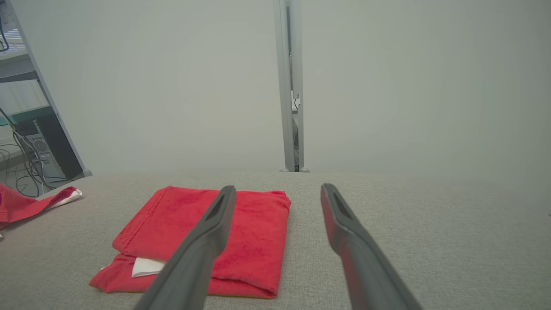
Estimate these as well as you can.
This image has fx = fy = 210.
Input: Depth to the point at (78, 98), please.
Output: roughly 81.3 cm
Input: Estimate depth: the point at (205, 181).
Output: roughly 46.4 cm
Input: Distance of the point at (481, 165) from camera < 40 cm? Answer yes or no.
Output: no
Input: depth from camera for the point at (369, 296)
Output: roughly 5.7 cm
